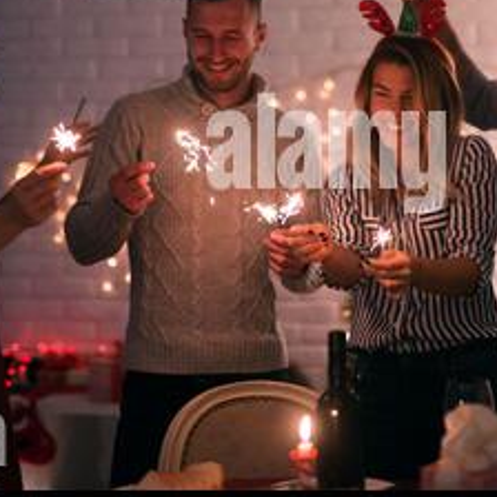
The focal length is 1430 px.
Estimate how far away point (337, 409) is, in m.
2.31
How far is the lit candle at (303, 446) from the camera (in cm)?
232.4
